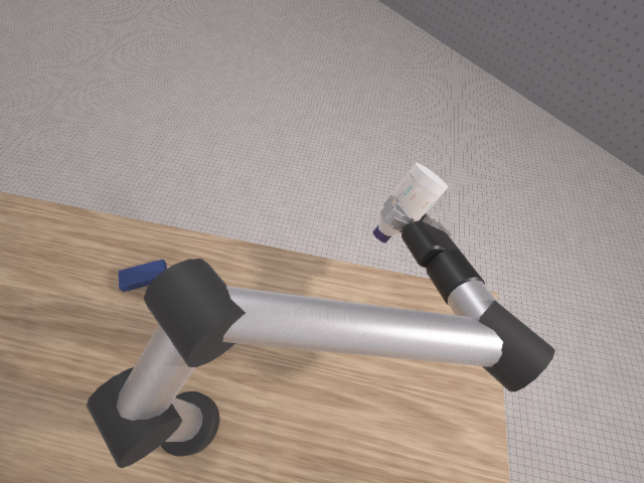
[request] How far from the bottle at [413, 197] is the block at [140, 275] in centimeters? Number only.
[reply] 49.7
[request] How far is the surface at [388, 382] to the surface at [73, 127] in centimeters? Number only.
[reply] 239.7
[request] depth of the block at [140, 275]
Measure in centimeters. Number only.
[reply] 60.9
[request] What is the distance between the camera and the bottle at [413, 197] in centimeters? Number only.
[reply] 49.9
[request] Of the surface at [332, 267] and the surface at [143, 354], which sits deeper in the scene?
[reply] surface at [332, 267]
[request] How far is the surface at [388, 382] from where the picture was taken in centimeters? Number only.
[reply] 54.7
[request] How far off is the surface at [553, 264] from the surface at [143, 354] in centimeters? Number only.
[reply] 189.5
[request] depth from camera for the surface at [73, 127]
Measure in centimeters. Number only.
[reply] 204.1
